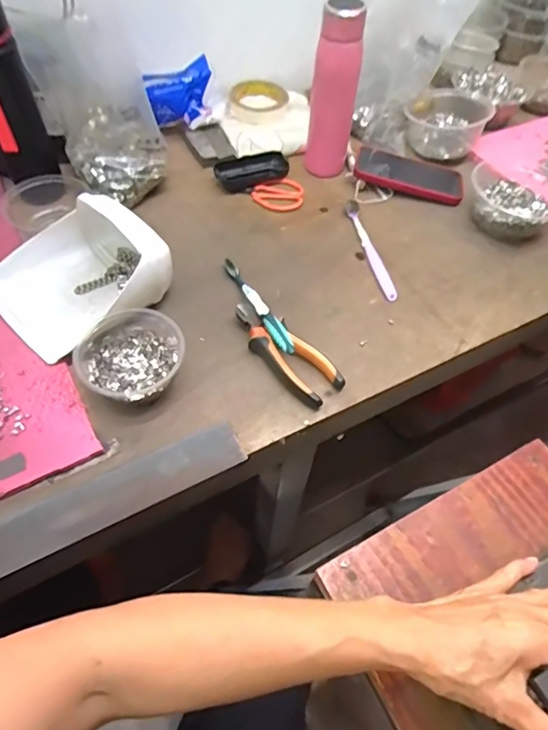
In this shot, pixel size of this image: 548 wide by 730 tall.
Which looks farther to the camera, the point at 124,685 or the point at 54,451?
the point at 54,451

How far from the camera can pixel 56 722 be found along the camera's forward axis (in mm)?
274

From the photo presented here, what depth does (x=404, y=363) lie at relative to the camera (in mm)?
559

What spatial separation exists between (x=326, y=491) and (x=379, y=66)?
78.1 cm

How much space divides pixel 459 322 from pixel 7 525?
20.79 inches

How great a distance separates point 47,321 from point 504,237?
0.61 m

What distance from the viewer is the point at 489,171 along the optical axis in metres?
0.73

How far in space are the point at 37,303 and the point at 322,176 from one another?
0.45 m

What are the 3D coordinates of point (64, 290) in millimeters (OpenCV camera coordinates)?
(-258, -92, 601)

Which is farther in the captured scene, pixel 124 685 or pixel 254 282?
pixel 254 282

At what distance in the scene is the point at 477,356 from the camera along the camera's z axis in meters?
0.60

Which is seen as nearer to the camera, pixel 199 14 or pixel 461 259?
pixel 461 259

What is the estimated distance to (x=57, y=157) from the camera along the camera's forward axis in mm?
683

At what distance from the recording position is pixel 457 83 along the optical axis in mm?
841

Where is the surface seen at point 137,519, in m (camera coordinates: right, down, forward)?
(-0.127, 0.143, 0.453)

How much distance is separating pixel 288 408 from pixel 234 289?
0.18m

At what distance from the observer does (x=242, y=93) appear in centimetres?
79.8

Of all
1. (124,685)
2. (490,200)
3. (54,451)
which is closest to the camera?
(124,685)

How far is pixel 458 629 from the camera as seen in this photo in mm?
326

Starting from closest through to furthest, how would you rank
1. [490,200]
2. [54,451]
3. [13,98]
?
[54,451], [13,98], [490,200]

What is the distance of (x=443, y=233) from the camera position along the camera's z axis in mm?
694

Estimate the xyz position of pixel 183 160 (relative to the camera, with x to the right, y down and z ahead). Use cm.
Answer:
(-13.7, -30.9, 73.8)

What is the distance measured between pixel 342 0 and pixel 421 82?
22.9cm
